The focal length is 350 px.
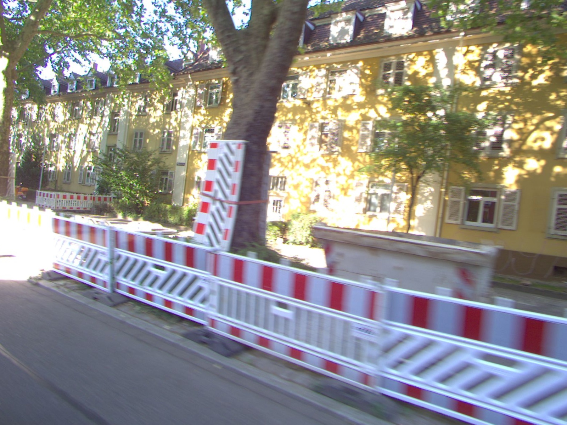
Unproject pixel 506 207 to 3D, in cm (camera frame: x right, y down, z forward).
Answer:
(907, -20, 1384)

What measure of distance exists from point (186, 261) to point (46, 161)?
35535 mm

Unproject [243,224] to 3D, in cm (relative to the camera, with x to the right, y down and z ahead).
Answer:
(-73, 22, 654)

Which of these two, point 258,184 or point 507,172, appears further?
point 507,172

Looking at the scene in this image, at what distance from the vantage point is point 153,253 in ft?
15.6

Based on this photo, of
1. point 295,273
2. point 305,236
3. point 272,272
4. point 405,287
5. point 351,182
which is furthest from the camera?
point 351,182

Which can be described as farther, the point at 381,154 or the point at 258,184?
the point at 381,154

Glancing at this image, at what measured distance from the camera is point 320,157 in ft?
61.6

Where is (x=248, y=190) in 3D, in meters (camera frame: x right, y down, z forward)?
(-0.65, -0.39, 6.57)

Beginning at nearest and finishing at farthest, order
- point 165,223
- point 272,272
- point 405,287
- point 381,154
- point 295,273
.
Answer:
point 405,287, point 272,272, point 295,273, point 381,154, point 165,223

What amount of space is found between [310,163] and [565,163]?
1114cm

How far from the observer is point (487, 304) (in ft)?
13.5

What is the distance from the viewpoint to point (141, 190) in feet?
75.8

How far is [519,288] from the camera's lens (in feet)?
35.1

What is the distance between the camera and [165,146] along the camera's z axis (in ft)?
86.8

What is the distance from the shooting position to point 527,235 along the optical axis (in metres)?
13.4

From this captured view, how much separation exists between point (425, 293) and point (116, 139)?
31.2 metres

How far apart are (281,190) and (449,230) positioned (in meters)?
10.3

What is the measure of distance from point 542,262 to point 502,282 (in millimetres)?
2827

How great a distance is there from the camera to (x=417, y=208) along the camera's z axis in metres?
15.8

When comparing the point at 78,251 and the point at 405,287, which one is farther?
the point at 78,251

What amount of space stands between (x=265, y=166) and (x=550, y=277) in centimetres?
1250

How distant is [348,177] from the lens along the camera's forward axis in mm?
17816
